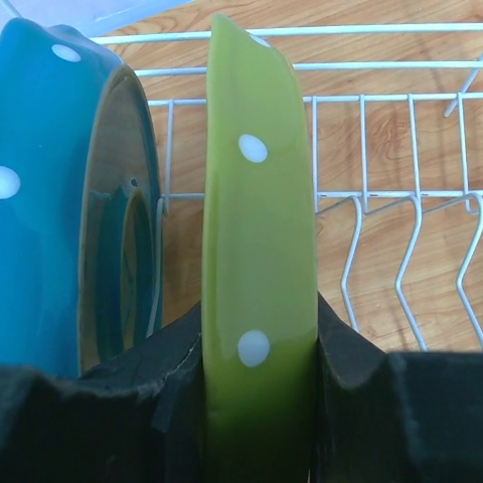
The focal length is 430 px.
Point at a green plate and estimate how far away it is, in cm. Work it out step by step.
Position in the image: (261, 296)
Endpoints: (203, 248), (314, 248)
Size in the image = 314 - 203 = 111 px
Actual size ~ 2.4 cm
Distance = focal length * actual size / size in the image = 430 * 2.4 / 111 = 9.3 cm
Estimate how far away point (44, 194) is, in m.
0.092
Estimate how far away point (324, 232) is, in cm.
28.0
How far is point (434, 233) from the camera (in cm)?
27.7
